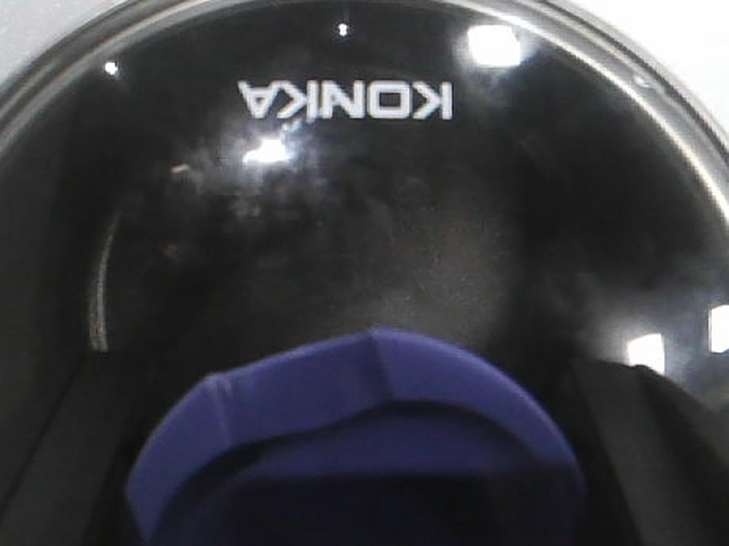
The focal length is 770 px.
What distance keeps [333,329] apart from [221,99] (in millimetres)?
45

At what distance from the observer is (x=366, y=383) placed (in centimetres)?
8.9

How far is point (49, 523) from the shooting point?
7.8 cm

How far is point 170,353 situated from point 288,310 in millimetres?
23

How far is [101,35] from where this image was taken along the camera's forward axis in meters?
0.133

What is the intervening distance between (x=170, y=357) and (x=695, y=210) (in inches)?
3.79

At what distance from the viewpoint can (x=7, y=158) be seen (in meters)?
0.133

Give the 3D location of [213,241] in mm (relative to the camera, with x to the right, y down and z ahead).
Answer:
(-27, -6, 138)

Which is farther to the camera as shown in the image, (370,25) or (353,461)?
(370,25)

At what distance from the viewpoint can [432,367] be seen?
3.51 inches

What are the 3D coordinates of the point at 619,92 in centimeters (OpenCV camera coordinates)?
(4.5, -3.2, 13.5)

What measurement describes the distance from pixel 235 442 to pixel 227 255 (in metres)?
0.055

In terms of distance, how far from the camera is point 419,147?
13.6 centimetres

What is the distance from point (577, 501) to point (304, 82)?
3.20 inches

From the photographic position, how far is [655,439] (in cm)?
9.5

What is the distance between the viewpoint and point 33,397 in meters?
0.095

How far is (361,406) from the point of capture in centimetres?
8.9

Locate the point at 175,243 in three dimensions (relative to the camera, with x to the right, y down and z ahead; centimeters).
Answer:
(-3.4, -0.5, 13.8)

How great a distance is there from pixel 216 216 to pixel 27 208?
0.033 metres

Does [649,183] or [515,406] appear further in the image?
[649,183]

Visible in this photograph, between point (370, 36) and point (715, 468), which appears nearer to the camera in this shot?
point (715, 468)
